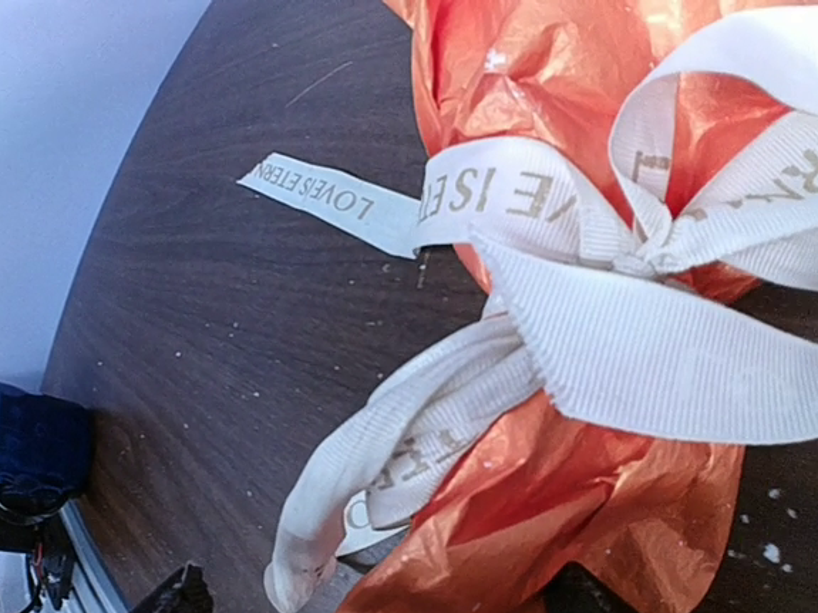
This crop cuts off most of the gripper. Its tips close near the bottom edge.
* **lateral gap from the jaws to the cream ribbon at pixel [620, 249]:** Right: 43 millimetres
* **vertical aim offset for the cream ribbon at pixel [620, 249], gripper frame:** Up: 70 millimetres
